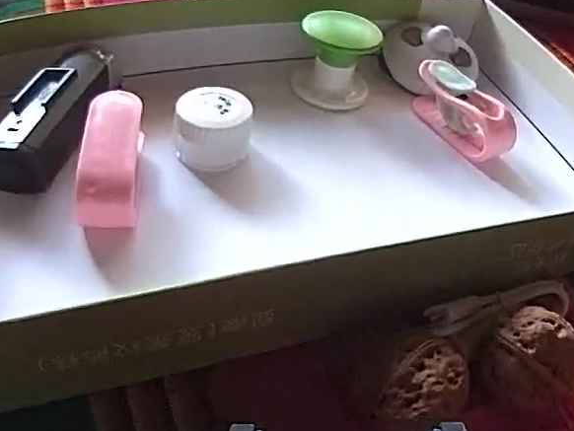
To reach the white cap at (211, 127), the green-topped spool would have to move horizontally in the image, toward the left.
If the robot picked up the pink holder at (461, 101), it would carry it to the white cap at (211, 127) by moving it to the left in the frame.
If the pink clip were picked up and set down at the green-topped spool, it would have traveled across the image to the right.
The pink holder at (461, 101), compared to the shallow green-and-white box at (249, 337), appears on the right side in the image.
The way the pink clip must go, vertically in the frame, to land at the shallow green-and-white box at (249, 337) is down.
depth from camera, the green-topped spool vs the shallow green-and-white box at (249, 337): farther
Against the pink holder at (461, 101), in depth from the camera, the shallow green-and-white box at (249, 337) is closer.
